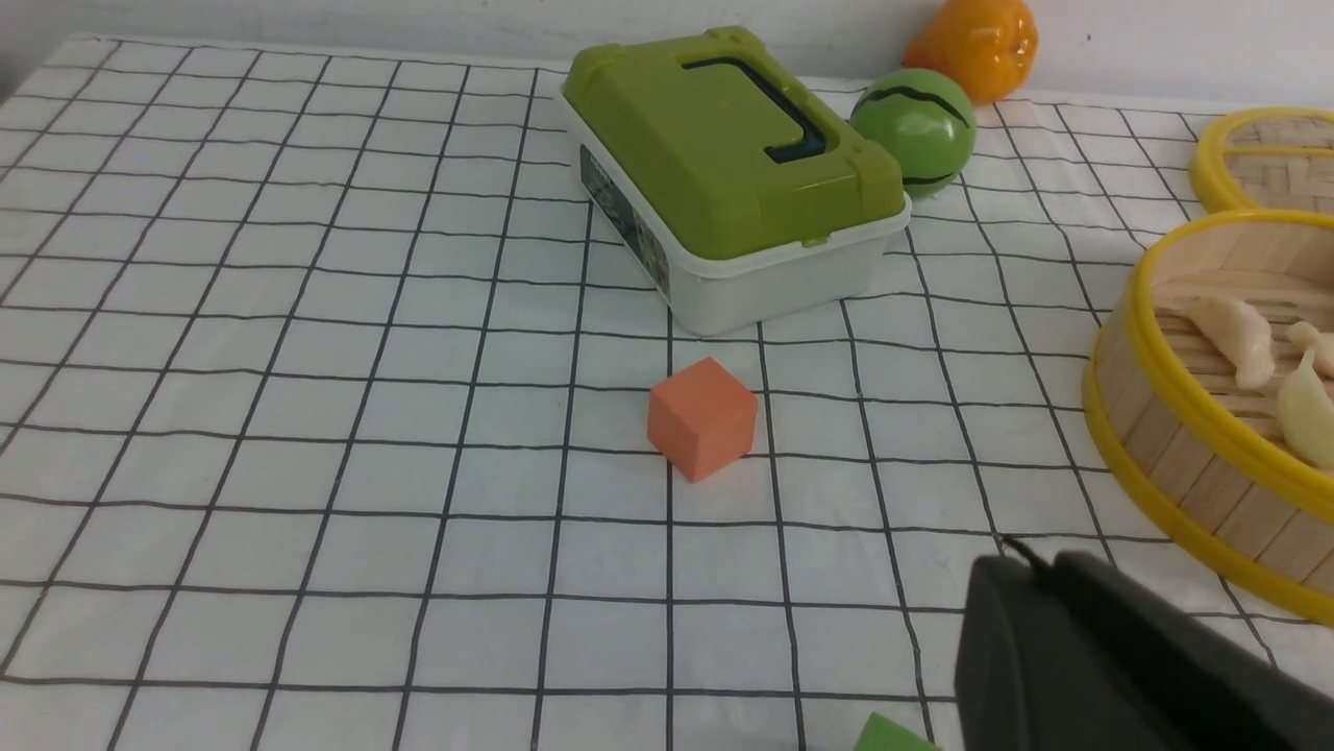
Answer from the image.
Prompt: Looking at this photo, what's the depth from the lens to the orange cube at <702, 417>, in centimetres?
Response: 41 cm

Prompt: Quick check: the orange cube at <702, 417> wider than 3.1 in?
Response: no

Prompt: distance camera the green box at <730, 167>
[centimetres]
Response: 45 cm

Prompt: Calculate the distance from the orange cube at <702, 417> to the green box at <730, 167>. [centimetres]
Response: 12 cm

